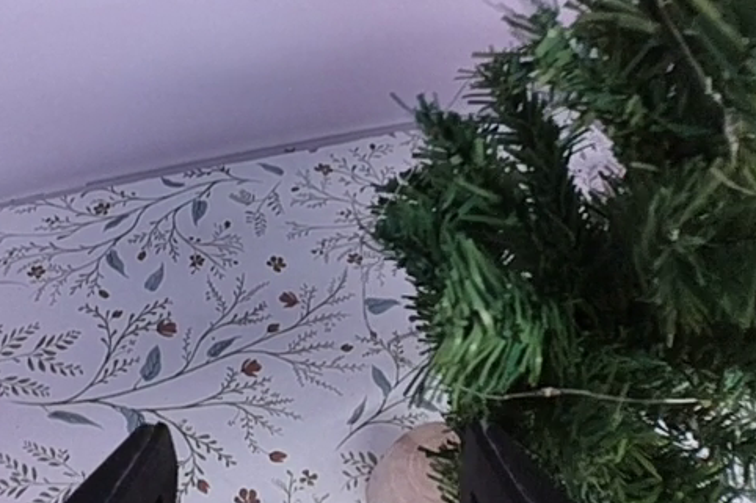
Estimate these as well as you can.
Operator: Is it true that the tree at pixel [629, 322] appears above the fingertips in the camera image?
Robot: Yes.
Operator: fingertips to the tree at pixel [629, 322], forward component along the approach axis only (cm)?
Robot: 4.6 centimetres.
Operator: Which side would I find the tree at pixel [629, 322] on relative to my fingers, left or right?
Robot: Right.
